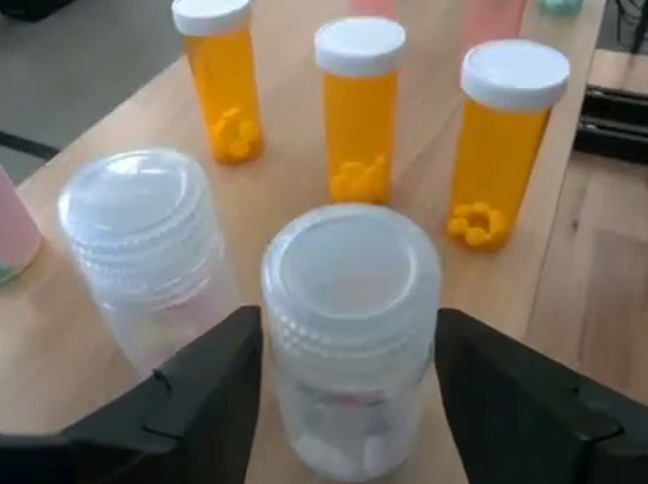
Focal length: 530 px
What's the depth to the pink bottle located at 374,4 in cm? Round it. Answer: 26 cm
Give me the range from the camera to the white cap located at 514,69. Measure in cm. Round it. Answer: 14 cm
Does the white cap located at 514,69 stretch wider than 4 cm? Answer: no
